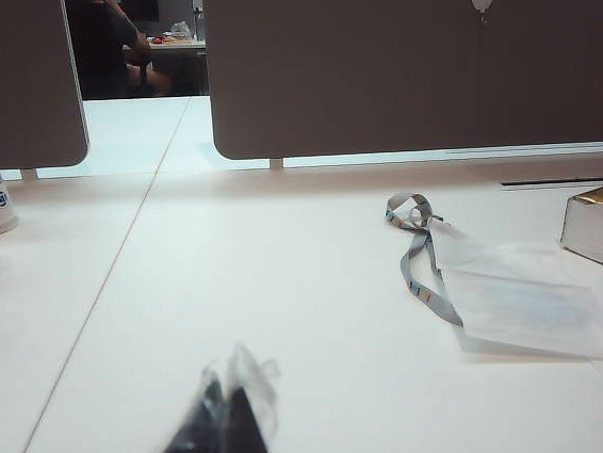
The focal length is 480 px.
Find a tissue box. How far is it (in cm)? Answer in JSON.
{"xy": [583, 226], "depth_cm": 49.9}
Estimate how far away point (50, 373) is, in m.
0.364
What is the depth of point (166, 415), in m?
0.324
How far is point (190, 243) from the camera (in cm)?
55.5
